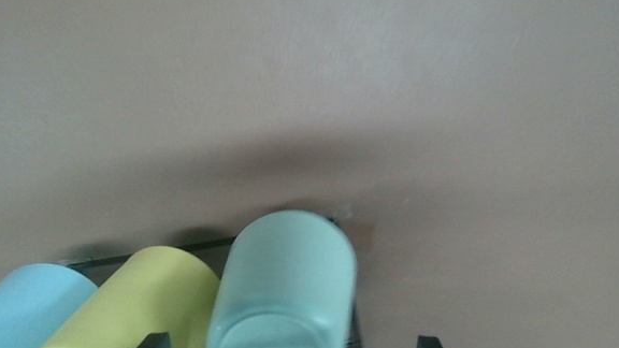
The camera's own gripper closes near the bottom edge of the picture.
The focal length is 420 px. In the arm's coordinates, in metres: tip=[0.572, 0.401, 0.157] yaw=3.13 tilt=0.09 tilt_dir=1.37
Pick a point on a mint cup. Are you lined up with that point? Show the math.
Mint cup: pixel (286, 309)
Where the gripper would land: (298, 341)
Offset right in the picture ≈ -0.005 m
Offset up in the picture ≈ 0.013 m
Picture right, in the arm's axes = (cos(yaw), sin(yaw)) = (cos(3.13), sin(3.13)) = (-1.000, 0.012)
Picture up, in the arm's axes = (-sin(yaw), cos(yaw)) = (-0.012, -1.000)
Move = offset right × picture right + offset up × picture up = -0.005 × (-1.000, 0.012) + 0.013 × (-0.012, -1.000) = (0.005, -0.013) m
New position = tip + move = (0.572, 0.401) + (0.005, -0.013) = (0.577, 0.388) m
Length of the move = √(0.005² + (-0.013)²) = 0.014 m
Lined up (within 0.02 m)? 0.014 < 0.02, so yes
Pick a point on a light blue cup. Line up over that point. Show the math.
Light blue cup: pixel (27, 309)
Where the gripper would land: (298, 341)
Offset right in the picture ≈ -0.149 m
Offset up in the picture ≈ -0.012 m, ignoring height (the point only appears above the landing spot because of the viewpoint)
Picture right, in the arm's axes = (cos(yaw), sin(yaw)) = (cos(3.13), sin(3.13)) = (-1.000, 0.012)
Picture up, in the arm's axes = (-sin(yaw), cos(yaw)) = (-0.012, -1.000)
Move = offset right × picture right + offset up × picture up = -0.149 × (-1.000, 0.012) + (-0.012) × (-0.012, -1.000) = (0.149, 0.010) m
New position = tip + move = (0.572, 0.401) + (0.149, 0.010) = (0.721, 0.411) m
Length of the move = √(0.149² + 0.010²) = 0.149 m
Lined up before the move (within 0.02 m)? 0.149 ≥ 0.02, so no
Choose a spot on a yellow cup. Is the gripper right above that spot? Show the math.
Yellow cup: pixel (129, 317)
Where the gripper would land: (298, 341)
Offset right in the picture ≈ -0.084 m
Offset up in the picture ≈ -0.006 m, ignoring height (the point only appears above the landing spot because of the viewpoint)
Picture right, in the arm's axes = (cos(yaw), sin(yaw)) = (cos(3.13), sin(3.13)) = (-1.000, 0.012)
Picture up, in the arm's axes = (-sin(yaw), cos(yaw)) = (-0.012, -1.000)
Move = offset right × picture right + offset up × picture up = -0.084 × (-1.000, 0.012) + (-0.006) × (-0.012, -1.000) = (0.084, 0.005) m
New position = tip + move = (0.572, 0.401) + (0.084, 0.005) = (0.656, 0.406) m
Length of the move = √(0.084² + 0.005²) = 0.084 m
Lined up (within 0.02 m)? 0.084 ≥ 0.02, so no
